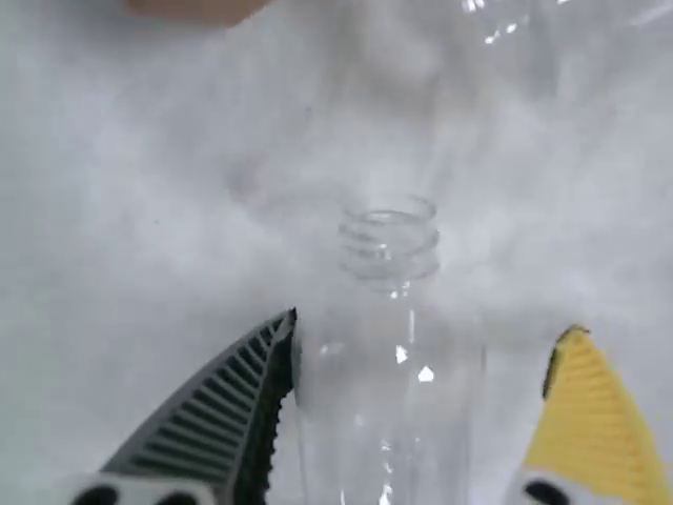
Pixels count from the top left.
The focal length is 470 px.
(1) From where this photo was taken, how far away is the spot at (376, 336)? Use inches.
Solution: It's about 4.9 inches away.
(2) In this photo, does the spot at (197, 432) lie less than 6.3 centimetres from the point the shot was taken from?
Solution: no
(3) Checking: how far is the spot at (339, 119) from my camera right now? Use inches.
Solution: 4.6 inches or so.
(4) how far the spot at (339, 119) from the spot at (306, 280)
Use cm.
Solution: They're about 4.3 centimetres apart.
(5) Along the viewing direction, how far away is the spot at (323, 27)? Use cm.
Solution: Approximately 10.9 centimetres.
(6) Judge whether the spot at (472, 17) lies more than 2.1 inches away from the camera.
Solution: yes
